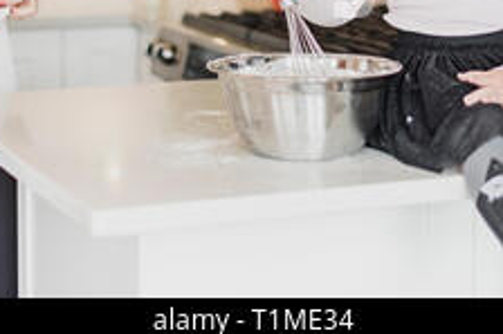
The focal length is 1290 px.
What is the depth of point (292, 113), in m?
1.60
